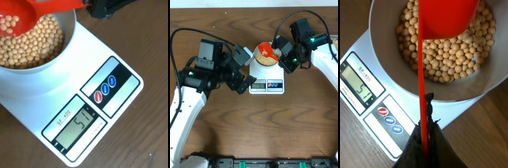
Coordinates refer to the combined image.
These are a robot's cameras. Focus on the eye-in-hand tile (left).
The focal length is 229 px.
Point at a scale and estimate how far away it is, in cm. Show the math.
Position in the image: (56, 88)
Edge pixels: (14, 117), (91, 34)
Size in the image = √((91 - 14)² + (117 - 34)²) = 113 px
Physical size ≈ 15.1 cm
Depth = focal length · physical size / size in the image = 229 · 15.1 / 113 = 30.6 cm
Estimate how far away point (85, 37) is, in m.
0.314
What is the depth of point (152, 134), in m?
0.308
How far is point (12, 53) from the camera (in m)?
0.268
